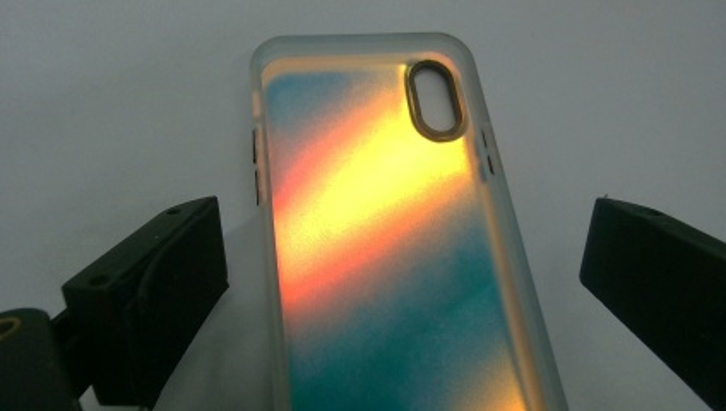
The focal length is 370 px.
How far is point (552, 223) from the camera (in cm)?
12.5
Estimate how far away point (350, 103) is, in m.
0.128
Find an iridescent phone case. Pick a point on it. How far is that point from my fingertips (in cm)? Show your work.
Where the fingertips would meet: pixel (396, 212), depth ≈ 11.2 cm
Iridescent phone case: pixel (410, 329), depth ≈ 10.7 cm
Forward = object depth − fingertip depth = 10.7 − 11.2 = -0.5 cm
Right of the fingertips ≈ 0.4 cm
Down from the fingertips ≈ 3.4 cm
Total distance = √(forward² + right² + down²) = √((-0.5)² + 0.4² + 3.4²) = 3.5 cm
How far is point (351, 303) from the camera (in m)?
0.107
